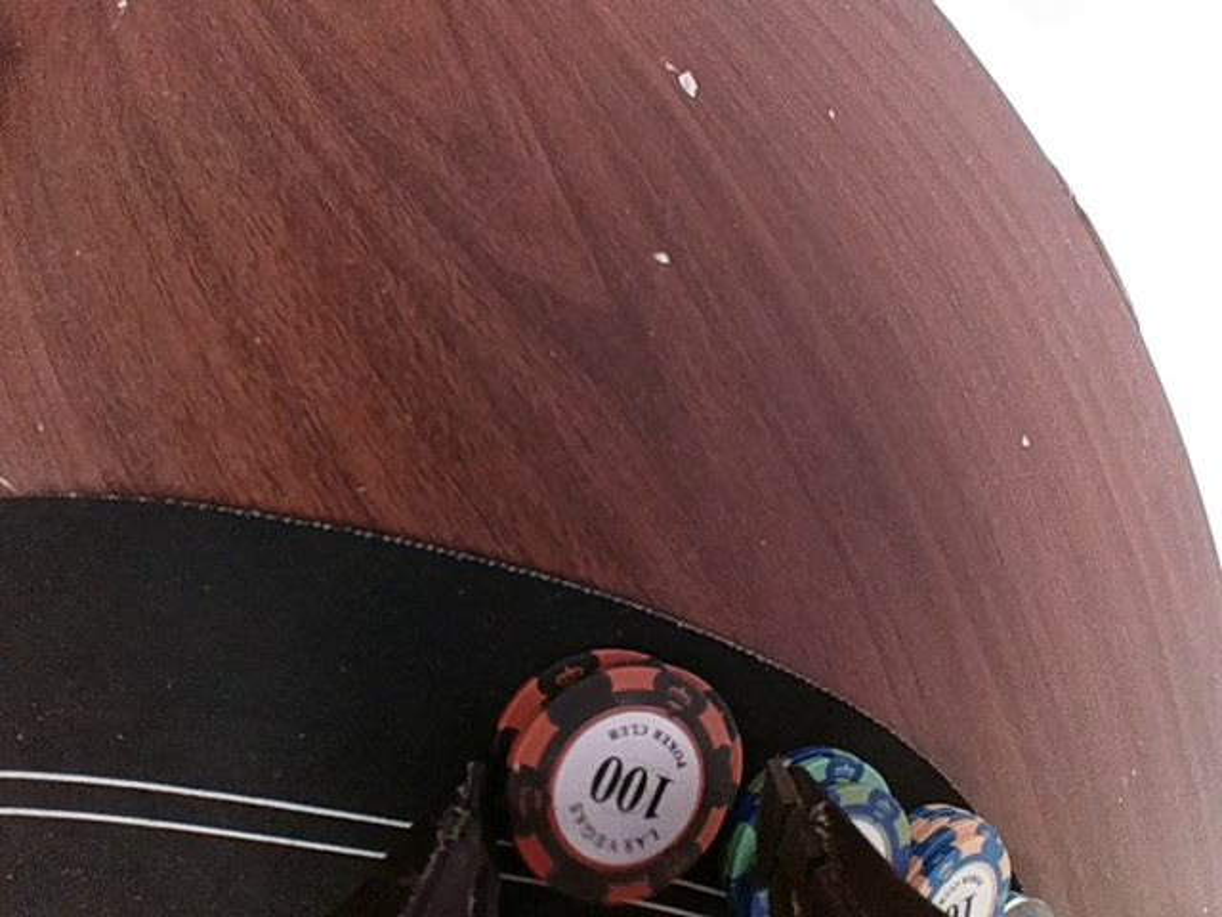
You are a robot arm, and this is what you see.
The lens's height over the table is 10.7 cm.
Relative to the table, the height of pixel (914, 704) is 0.0 cm.
